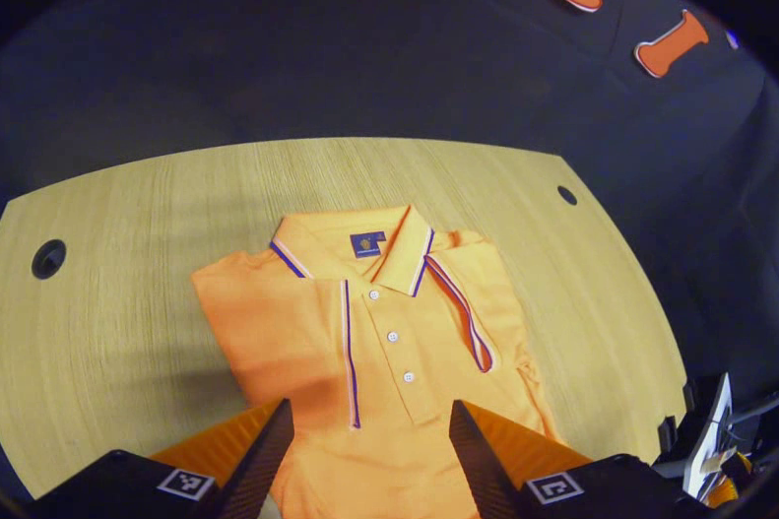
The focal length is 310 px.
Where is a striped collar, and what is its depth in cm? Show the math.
Location: (313, 260)
Opposite edges: (278, 228), (428, 253)
Span in the image = sqrt((428 - 278)**2 + (253 - 228)**2) = 152 px
Physical span ~ 17.2 cm
Distance = focal length * physical span / span in the image = 310 * 17.2 / 152 = 35.1 cm
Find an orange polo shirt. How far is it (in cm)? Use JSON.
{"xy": [365, 316], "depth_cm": 31.0}
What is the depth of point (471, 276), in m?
0.35
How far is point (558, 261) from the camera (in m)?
0.44
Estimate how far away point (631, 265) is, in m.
0.53
